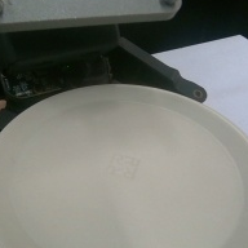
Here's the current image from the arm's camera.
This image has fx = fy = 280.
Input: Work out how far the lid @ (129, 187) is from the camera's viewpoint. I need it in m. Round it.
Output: About 0.07 m
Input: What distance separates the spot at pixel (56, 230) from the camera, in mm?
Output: About 60 mm
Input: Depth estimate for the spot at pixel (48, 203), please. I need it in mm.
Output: About 65 mm
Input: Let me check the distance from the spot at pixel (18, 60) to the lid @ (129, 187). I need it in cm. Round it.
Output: About 6 cm
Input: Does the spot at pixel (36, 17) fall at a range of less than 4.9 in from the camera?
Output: Yes
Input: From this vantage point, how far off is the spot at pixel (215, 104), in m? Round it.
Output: About 0.41 m
